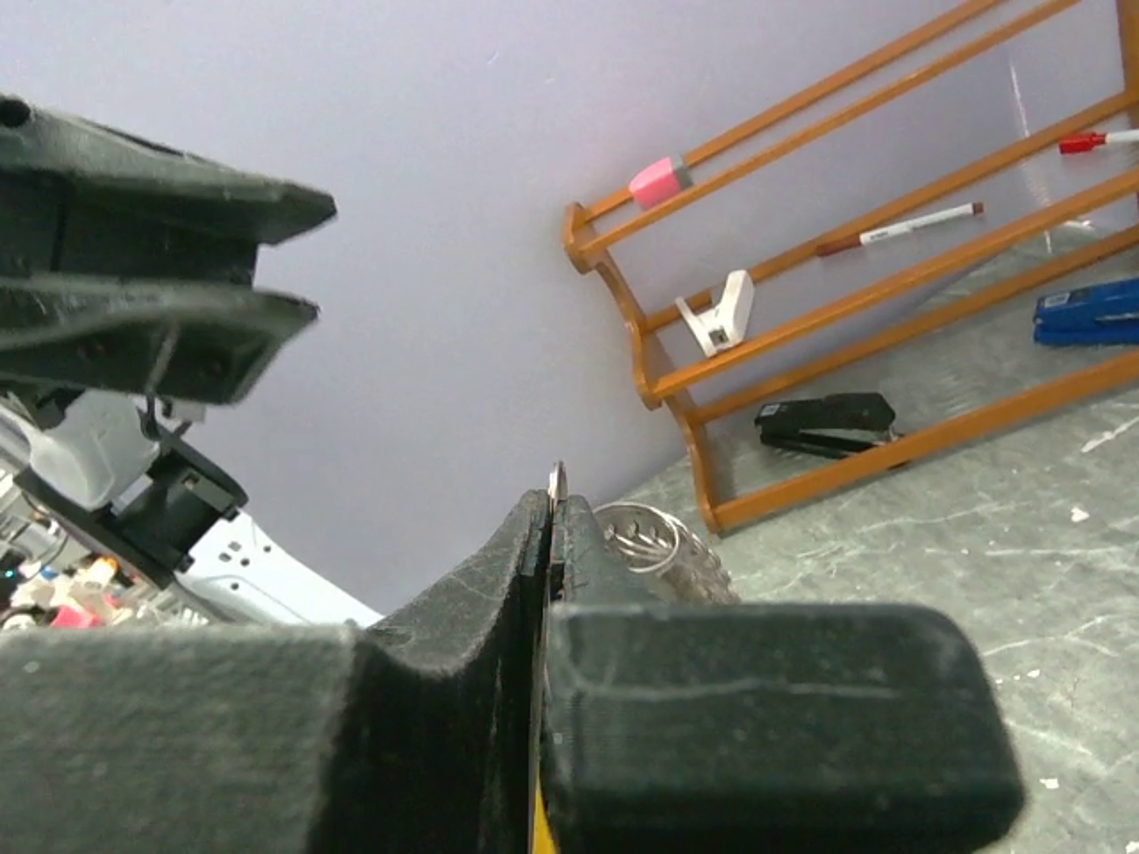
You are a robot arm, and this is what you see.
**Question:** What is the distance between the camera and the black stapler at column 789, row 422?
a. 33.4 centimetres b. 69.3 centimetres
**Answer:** b

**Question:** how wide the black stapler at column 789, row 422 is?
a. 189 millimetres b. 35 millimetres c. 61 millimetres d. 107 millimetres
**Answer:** c

